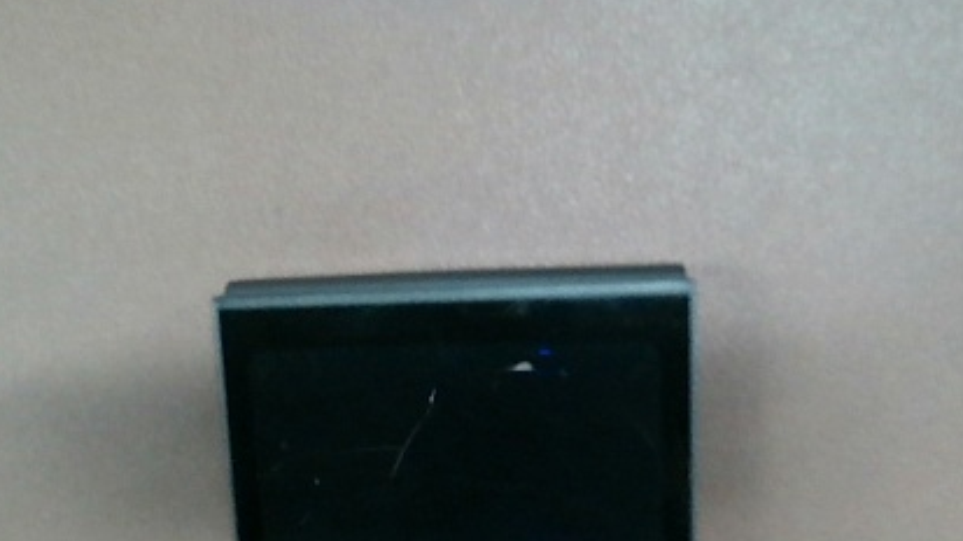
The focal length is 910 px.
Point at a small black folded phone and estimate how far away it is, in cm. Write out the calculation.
Location: (455, 528)
Edges: (237, 534), (690, 531)
Span in pixels = sqrt((690 - 237)^2 + (534 - 531)^2) = 453 px
Real span: about 7.1 cm
Depth = focal length * real span / span in pixels = 910 * 7.1 / 453 = 14.3 cm
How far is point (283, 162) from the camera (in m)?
0.149
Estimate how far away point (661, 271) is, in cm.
14.0
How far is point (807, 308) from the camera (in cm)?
14.5
